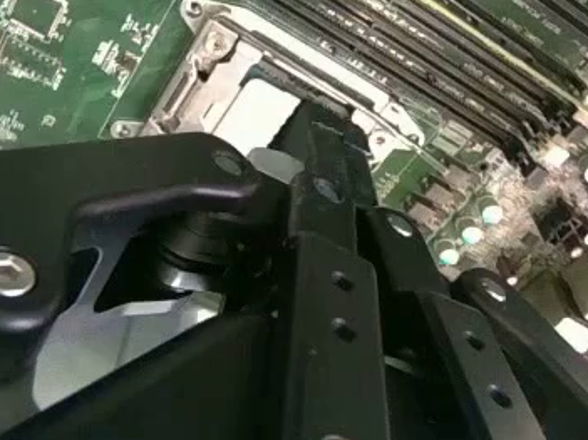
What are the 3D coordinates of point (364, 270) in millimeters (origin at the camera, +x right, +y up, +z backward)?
(11, -7, -102)

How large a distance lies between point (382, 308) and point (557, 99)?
162 mm

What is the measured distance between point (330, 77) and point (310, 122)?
0.093 meters

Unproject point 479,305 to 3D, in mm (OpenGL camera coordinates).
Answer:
(32, -15, -117)

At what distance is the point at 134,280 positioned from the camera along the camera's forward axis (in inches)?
4.33

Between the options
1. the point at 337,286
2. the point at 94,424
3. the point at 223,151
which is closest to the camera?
the point at 94,424

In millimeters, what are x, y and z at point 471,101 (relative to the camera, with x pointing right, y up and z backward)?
(65, 44, -245)

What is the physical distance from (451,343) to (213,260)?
0.042 meters

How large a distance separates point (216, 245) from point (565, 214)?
0.204 m

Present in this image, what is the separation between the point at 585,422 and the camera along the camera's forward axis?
0.101m

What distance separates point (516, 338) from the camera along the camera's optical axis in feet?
0.368

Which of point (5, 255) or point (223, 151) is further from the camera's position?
point (223, 151)

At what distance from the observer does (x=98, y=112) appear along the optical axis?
0.807ft

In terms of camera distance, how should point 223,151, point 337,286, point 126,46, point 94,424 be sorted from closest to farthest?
point 94,424
point 337,286
point 223,151
point 126,46

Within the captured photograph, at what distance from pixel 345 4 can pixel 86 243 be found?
15.8 centimetres

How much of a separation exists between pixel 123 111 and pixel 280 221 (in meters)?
0.149

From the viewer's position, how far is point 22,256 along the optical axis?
0.246 feet

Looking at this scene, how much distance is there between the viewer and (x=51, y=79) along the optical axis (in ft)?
0.780

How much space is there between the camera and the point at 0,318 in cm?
6.7

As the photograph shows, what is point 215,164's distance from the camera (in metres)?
0.112

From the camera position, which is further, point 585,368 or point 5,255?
point 585,368

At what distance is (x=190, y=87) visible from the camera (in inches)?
9.24

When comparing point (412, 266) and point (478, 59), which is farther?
point (478, 59)
